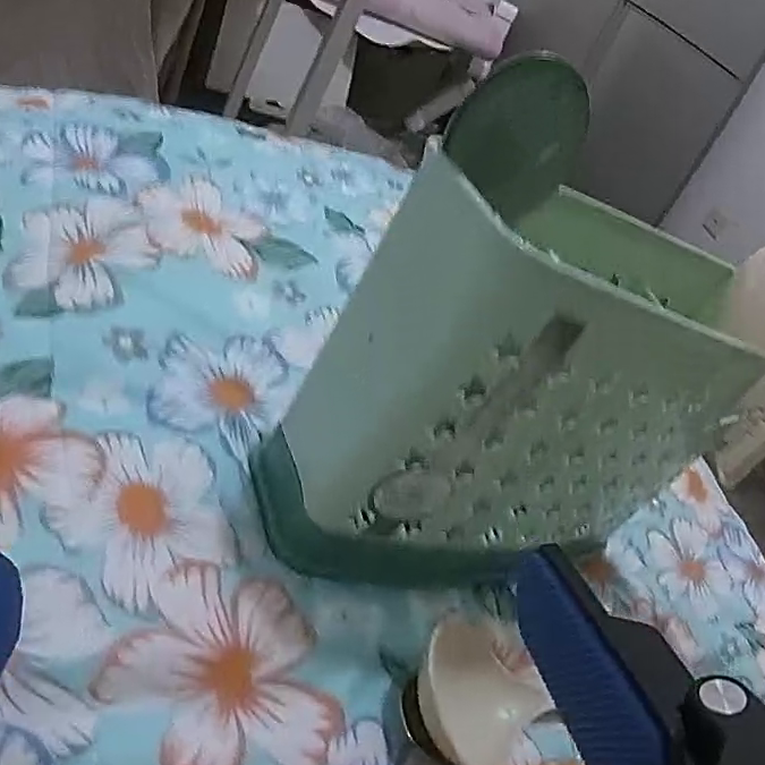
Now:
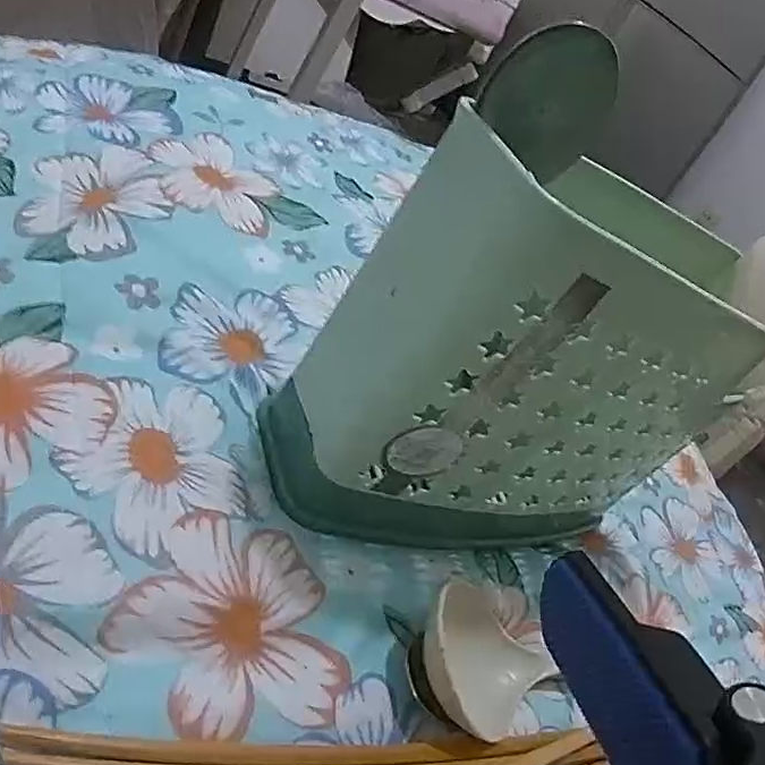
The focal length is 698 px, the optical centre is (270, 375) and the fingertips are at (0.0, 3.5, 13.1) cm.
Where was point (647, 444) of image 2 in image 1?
[643, 472]
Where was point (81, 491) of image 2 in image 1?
[70, 547]
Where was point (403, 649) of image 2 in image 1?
[398, 690]
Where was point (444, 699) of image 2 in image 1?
[439, 739]
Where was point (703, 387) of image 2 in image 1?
[696, 412]
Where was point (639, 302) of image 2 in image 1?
[618, 337]
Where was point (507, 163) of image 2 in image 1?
[473, 207]
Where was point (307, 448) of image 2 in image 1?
[297, 494]
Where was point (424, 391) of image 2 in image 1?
[407, 436]
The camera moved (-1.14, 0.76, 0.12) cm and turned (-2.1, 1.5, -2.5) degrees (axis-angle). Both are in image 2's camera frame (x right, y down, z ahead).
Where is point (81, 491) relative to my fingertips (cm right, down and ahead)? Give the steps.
Same point in image 1: (70, 547)
Lens distortion: too large to triangulate
Estimated depth ≈ 19.4 cm
Right of the camera ≈ -5.5 cm
Down from the camera ≈ 3.3 cm
From the fingertips = (right, down, depth) - fingertips = (-5.5, 3.3, 19.4) - (0.0, 3.5, 13.1) = (-5.5, -0.2, 6.3) cm
Would closing now pinch that exact spot? no
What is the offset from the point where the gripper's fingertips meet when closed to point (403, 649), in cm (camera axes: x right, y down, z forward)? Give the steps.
Same point in image 1: (398, 690)
Lens distortion: large, but it mostly cancels out here
With the camera's turn undone = (398, 690) rotated by (2.1, -1.5, 2.5) degrees = (364, 663)
Disparity in x = 364 - 403 = -39 px
Pixels from centre = 364 - 270 = 94 px
Depth = (focal length * move right - pixels from centre * move ahead) / disparity = (698 * (-1.14) - 94 * 0.12) / (-39) = (-795.72 - 11.28) / (-39) = -807 / (-39) = 20.7 cm
Right of the camera ≈ 4.2 cm
Down from the camera ≈ 8.7 cm
From the fingertips = (right, down, depth) - fingertips = (4.2, 8.7, 20.7) - (0.0, 3.5, 13.1) = (4.2, 5.2, 7.6) cm
Would closing now pinch that exact spot? no
